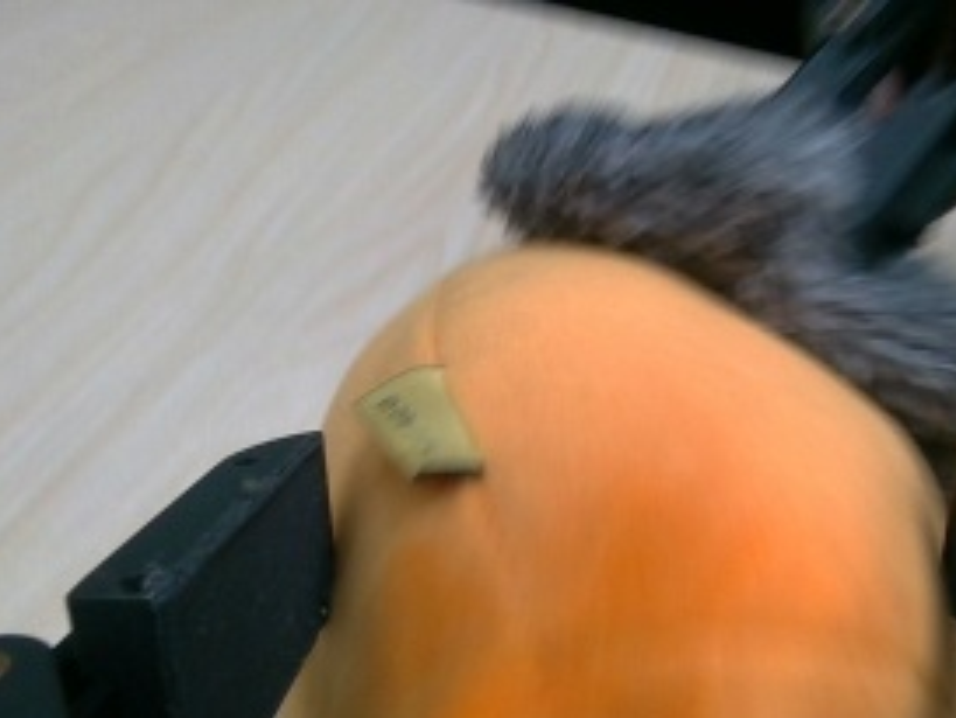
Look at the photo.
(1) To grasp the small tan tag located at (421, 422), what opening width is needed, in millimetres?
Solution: 11 millimetres
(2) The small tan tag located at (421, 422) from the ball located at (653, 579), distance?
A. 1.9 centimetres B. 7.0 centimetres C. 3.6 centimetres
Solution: C.
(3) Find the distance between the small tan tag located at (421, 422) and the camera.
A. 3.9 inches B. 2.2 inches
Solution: A.
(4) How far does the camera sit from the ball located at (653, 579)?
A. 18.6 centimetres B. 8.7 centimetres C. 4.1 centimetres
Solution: B.
